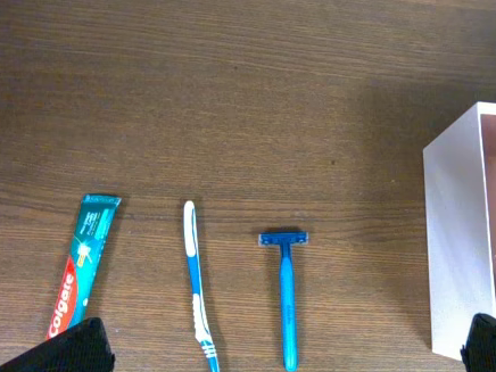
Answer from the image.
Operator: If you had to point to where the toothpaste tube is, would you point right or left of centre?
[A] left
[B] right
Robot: A
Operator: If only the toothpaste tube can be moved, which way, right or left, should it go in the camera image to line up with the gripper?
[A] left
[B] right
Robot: B
